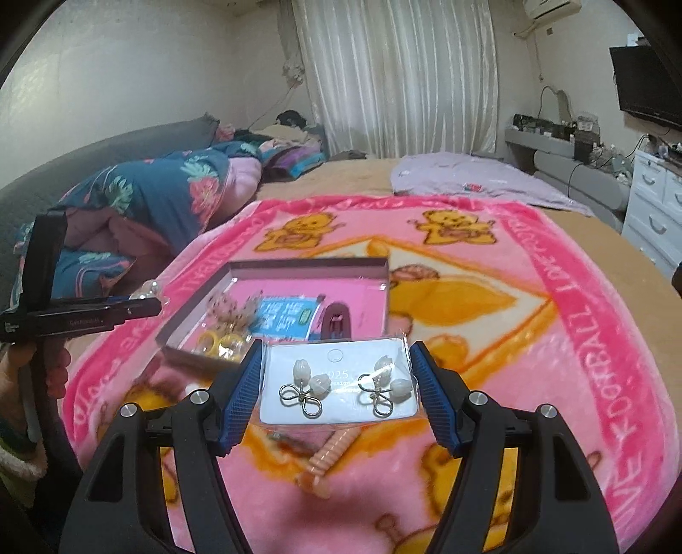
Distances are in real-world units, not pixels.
Prompt: Find the distance between point (426, 221) and point (418, 339). Round it.
Response: 39cm

Prompt: What's the depth of point (260, 119) in this frame? Round it.
Response: 243cm

Prompt: I want to know how far point (504, 338) is from the camera. Round it.
Response: 27cm

Prompt: Point (276, 330) is how far from point (469, 236)? Round it.
Response: 44cm

Prompt: distance point (504, 338) and point (260, 119)
Round it.
Response: 304cm

Prompt: Point (276, 330) or point (442, 128): which one is nearer the camera?
Response: Point (276, 330)

Prompt: Say the depth of point (469, 236). Round it.
Response: 51cm

Prompt: How far from the camera would you say point (426, 221) is? Round it.
Response: 60cm

